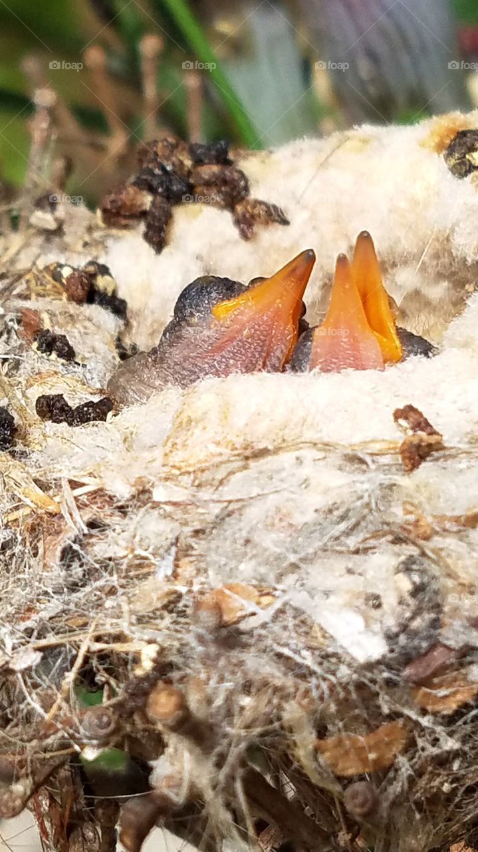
Say the depth of the baby bird located at <220, 331>. Round it.
roughly 0.10 m

